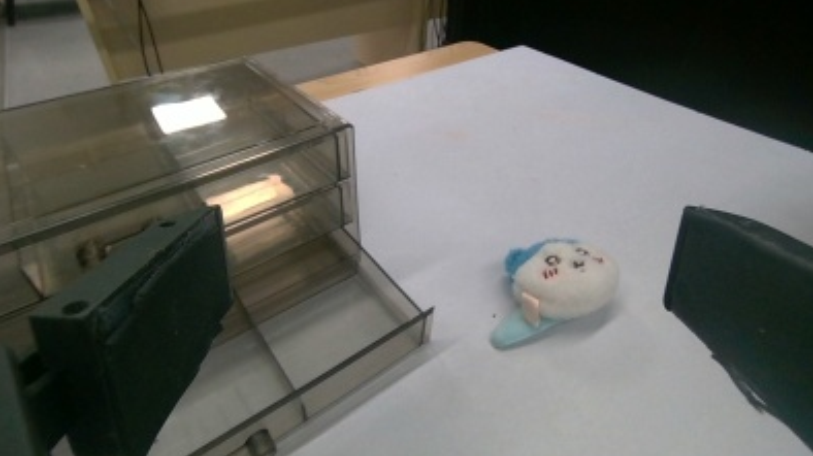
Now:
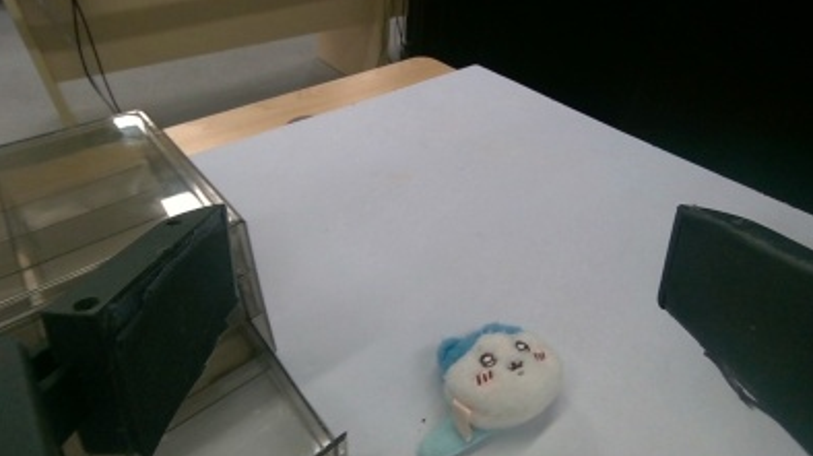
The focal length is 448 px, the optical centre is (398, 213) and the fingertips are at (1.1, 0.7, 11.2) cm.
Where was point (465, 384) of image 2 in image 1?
[533, 278]
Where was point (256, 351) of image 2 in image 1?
[347, 257]
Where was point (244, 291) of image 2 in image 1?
[343, 195]
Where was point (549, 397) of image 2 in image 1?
[608, 293]
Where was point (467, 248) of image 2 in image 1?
[524, 190]
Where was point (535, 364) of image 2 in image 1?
[595, 265]
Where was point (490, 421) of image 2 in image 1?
[556, 309]
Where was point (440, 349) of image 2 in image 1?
[508, 258]
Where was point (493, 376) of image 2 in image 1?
[558, 272]
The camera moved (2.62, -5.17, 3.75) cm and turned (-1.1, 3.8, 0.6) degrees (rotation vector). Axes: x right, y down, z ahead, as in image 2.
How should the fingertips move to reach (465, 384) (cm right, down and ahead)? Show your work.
In image 1: (533, 278)
Lens distortion: small
Corrected for the turn = (533, 278) rotated by (1.1, -3.8, -0.6) degrees = (501, 267)
Shift in y = 267 - 384 = -117 px
Pixels from centre = 267 - 213 = 54 px
Depth = (focal length × move down - pixels from centre × move ahead) / shift = (448 × (-5.17) - 54 × 3.75) / (-117) = (-2316.16 - 202.5) / (-117) = -2518.66 / (-117) = 21.5 cm
Right of the camera = (x - centre x) × depth / focal length = (465 - 398) × 21.5 / 448 = 3.2 cm
Down from the camera = (y - centre y) × depth / focal length = (384 - 213) × 21.5 / 448 = 8.2 cm
From the fingertips = (right, down, depth) - fingertips = (3.2, 8.2, 21.5) - (1.1, 0.7, 11.2) = (2.1, 7.5, 10.3) cm
Between the fingers? no
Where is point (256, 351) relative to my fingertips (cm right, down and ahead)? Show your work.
In image 1: (347, 257)
Lens distortion: small
Corrected for the turn = (347, 257) rotated by (1.1, -3.8, -0.6) degrees = (317, 249)
Shift in y = 249 - 351 = -102 px
Pixels from centre = 249 - 213 = 36 px
Depth = (focal length × move down - pixels from centre × move ahead) / shift = (448 × (-5.17) - 36 × 3.75) / (-102) = (-2316.16 - 135) / (-102) = -2451.16 / (-102) = 24.0 cm
Right of the camera = (x - centre x) × depth / focal length = (256 - 398) × 24.0 / 448 = -7.6 cm
Down from the camera = (y - centre y) × depth / focal length = (351 - 213) × 24.0 / 448 = 7.4 cm
From the fingertips = (right, down, depth) - fingertips = (-7.6, 7.4, 24.0) - (1.1, 0.7, 11.2) = (-8.7, 6.7, 12.8) cm
Between the fingers? no
